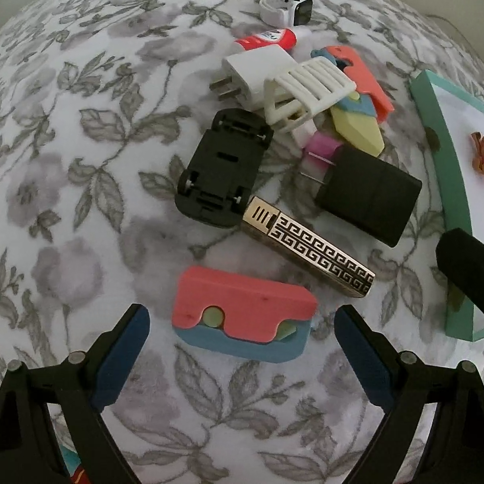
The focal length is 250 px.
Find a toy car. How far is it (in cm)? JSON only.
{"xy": [221, 165], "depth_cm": 11.5}
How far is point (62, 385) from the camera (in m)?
0.051
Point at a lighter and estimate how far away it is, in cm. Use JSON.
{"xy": [313, 253], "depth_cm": 12.0}
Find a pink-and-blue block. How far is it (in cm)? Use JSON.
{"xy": [245, 317], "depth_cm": 11.4}
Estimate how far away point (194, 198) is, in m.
0.112
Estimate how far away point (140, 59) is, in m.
0.153
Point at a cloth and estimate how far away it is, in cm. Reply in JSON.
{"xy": [42, 165], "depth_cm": 13.9}
